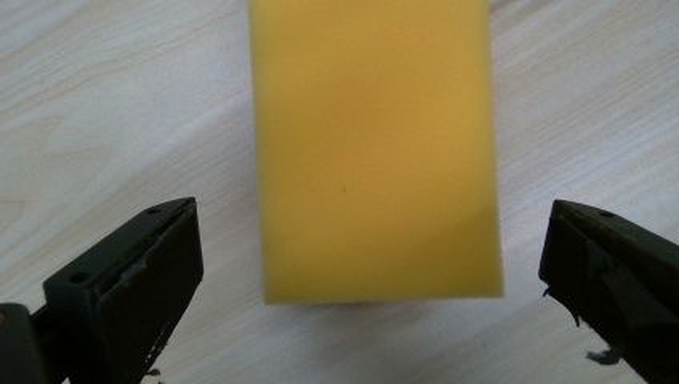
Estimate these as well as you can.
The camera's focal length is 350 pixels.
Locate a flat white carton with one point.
Not visible
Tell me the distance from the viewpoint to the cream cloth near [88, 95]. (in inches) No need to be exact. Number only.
No cream cloth in view
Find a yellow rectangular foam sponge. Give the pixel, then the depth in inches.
[372, 152], 4 in
